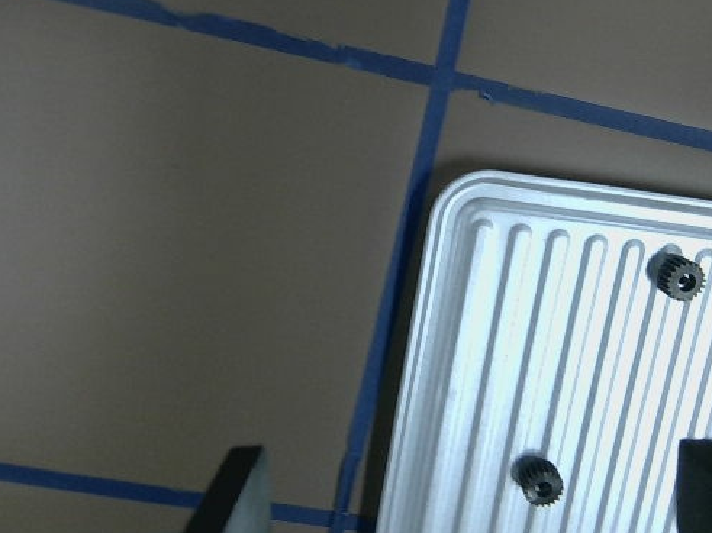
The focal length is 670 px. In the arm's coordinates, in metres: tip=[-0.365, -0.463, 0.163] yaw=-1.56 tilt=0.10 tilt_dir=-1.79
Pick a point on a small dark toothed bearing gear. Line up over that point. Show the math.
Small dark toothed bearing gear: at (680, 277)
Going straight down, the gripper lands at: (405, 282)
Gap right in the image ≈ 0.141 m
Gap up in the image ≈ -0.002 m
Image right, in the arm's axes = (cos(yaw), sin(yaw)) = (cos(-1.56), sin(-1.56)) = (0.011, -1.000)
Image up, in the arm's axes = (-sin(yaw), cos(yaw)) = (1.000, 0.011)
Move = gap right × image right + gap up × image up = 0.141 × (0.011, -1.000) + (-0.002) × (1.000, 0.011) = (0.000, -0.141) m
New position = tip + move = (-0.365, -0.463) + (0.000, -0.141) = (-0.365, -0.604) m
Distance to move = √(0.000² + (-0.141)²) = 0.141 m
Already lined up (within 0.02 m)? 0.141 ≥ 0.02, so no
